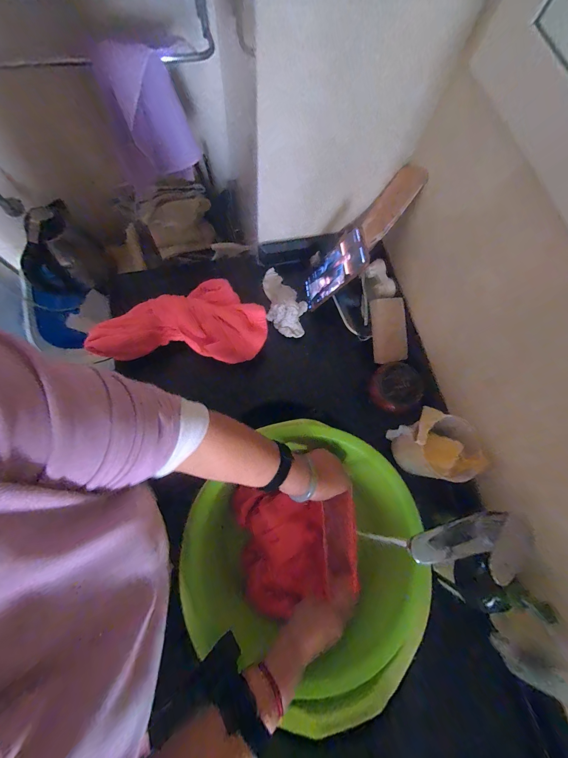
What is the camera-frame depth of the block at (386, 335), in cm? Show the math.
Edge pixels: (387, 297), (392, 362)
Actual size across the view ≈ 12.1 cm
Size in pixels = √((392 - 387)² + (362 - 297)²) = 65 px
Focal length ≈ 280 px
Distance from the camera = focal length × actual size / size in pixels = 280 × 12.1 / 65 = 52.1 cm
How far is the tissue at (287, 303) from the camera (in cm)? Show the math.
Edge pixels: (262, 284), (304, 331)
Actual size across the view ≈ 12.2 cm
Size in pixels = √((304 - 262)² + (331 - 284)²) = 63 px
Distance from the camera = focal length × actual size / size in pixels = 280 × 12.2 / 63 = 54.2 cm
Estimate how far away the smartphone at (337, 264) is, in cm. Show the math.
Edge pixels: (363, 240), (308, 307)
Actual size across the view ≈ 15.6 cm
Size in pixels = √((363 - 308)² + (307 - 240)²) = 87 px
Distance from the camera = focal length × actual size / size in pixels = 280 × 15.6 / 87 = 50.2 cm
